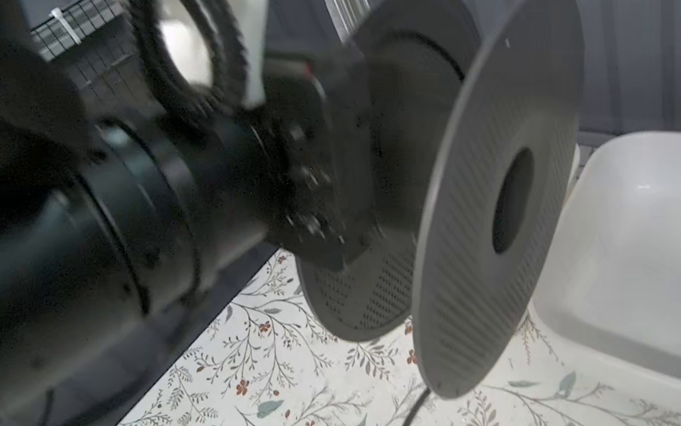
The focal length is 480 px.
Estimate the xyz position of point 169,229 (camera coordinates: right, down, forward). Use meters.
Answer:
(-0.047, 0.004, 0.132)

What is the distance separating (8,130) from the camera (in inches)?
3.66

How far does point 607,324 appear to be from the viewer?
16.84 inches

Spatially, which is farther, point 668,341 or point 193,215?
point 668,341

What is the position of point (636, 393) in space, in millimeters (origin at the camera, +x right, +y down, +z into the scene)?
(228, 129, 369)

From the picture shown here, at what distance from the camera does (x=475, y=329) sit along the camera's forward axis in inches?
9.72

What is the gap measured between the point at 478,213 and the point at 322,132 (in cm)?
10.0

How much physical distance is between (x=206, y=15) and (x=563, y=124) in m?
0.22

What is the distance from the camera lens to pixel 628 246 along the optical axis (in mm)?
468

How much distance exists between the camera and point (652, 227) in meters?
0.47

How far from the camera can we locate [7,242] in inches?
4.26

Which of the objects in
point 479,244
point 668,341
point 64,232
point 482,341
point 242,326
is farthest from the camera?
point 242,326

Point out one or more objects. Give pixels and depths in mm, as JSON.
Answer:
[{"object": "black spool", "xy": [463, 293], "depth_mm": 221}]

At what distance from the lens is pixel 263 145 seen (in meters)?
0.15

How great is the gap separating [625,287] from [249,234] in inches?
16.33

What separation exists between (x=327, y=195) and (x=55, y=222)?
74 mm

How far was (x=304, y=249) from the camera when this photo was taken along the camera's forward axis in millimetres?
172

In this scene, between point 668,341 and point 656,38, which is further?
point 656,38
